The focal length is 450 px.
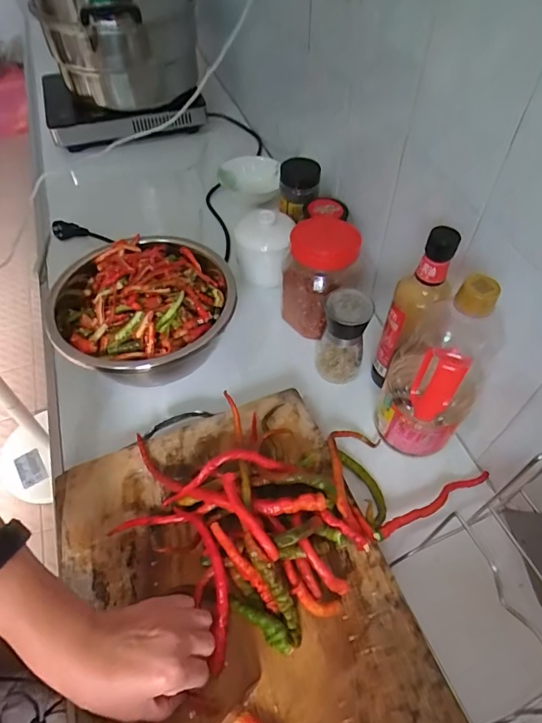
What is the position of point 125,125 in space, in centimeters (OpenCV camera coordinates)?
(-31.5, -51.3, 97.5)

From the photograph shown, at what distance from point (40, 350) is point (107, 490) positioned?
1247 mm

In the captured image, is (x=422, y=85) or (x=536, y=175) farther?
(x=422, y=85)

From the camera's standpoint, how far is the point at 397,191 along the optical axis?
0.594m

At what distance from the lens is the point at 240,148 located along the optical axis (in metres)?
1.019

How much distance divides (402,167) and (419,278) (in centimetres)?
16.6

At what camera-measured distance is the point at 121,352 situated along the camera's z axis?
56.0cm

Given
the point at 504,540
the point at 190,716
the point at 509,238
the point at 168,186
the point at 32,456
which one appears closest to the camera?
the point at 190,716

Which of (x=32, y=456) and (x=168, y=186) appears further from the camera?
(x=32, y=456)

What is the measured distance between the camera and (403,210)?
618 millimetres

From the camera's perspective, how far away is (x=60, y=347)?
55.9 cm

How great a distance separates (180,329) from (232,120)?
66.1cm

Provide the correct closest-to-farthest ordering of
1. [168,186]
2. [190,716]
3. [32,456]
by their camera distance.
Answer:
[190,716] < [168,186] < [32,456]

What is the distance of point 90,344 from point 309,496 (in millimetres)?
328

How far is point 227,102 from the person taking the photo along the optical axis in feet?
3.305

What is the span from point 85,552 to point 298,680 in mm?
245

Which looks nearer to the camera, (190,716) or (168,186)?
(190,716)

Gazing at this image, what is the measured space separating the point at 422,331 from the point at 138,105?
865 mm

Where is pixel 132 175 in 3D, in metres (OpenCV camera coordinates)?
(-0.307, -0.414, 0.997)

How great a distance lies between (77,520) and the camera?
490mm

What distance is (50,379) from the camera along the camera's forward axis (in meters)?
0.608

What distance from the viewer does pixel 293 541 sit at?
42.9 cm

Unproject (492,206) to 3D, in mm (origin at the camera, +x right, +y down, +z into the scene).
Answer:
(218, -152, 441)
